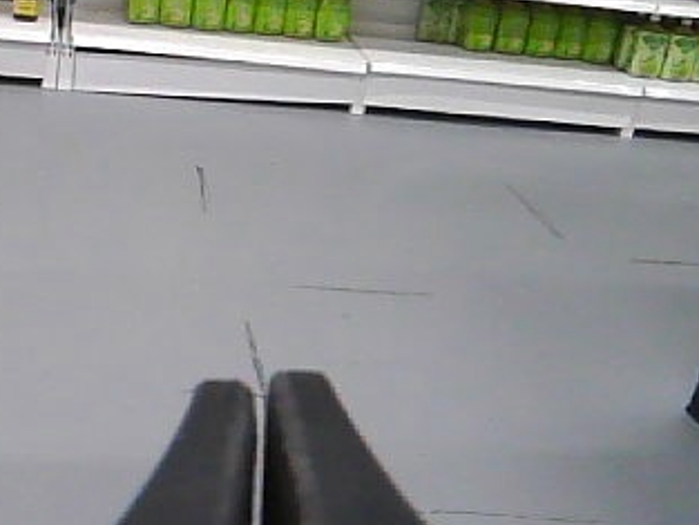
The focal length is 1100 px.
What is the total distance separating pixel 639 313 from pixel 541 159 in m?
0.92

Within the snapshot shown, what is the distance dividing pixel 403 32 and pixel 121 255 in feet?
5.60

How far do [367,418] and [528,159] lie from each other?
5.044 feet

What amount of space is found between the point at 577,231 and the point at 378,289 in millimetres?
711

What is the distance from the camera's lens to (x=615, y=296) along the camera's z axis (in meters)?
2.45

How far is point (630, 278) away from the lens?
2.56 metres

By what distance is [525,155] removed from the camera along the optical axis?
3211 mm

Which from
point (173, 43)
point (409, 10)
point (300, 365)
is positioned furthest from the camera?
point (409, 10)

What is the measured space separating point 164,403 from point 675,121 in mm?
2319

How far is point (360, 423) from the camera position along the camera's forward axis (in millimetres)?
1823

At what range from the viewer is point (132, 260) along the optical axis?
219.8 centimetres

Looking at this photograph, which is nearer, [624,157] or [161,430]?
[161,430]

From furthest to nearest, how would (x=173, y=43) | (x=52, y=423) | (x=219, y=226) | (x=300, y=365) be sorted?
(x=173, y=43) → (x=219, y=226) → (x=300, y=365) → (x=52, y=423)

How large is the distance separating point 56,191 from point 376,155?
92.8cm

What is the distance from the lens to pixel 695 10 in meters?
3.48

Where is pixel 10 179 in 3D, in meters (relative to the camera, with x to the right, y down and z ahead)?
(-0.767, -0.185, 2.450)

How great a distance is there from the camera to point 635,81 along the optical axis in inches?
139.03

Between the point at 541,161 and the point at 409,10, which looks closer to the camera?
the point at 541,161

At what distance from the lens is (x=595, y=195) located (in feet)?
9.87

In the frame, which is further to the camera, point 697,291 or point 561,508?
point 697,291

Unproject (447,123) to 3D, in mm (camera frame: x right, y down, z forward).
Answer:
(298, -420, 3358)

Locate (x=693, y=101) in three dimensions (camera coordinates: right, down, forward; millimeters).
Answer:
(1069, -506, 3531)

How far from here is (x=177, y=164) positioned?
8.883ft
